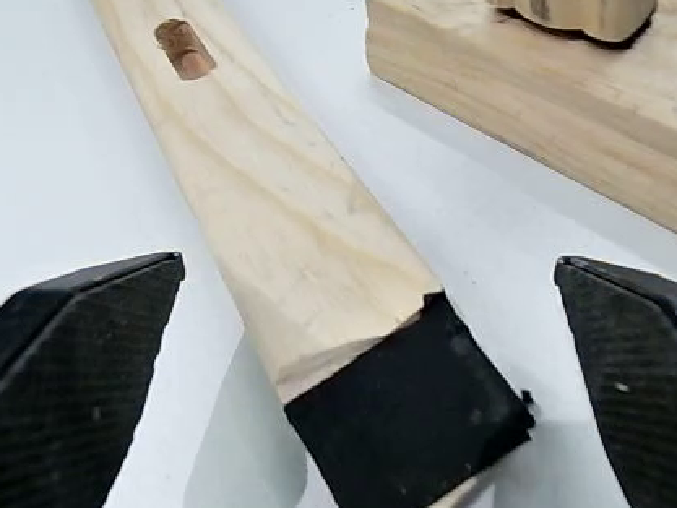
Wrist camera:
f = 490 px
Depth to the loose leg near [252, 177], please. Maybe 11.3 centimeters.
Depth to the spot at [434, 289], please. Maybe 9.2 centimeters.
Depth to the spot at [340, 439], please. Maybe 8.5 centimeters.
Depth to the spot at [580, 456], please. Maybe 9.3 centimeters.
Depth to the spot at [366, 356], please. Maybe 8.9 centimeters.
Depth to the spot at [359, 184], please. Maybe 10.8 centimeters.
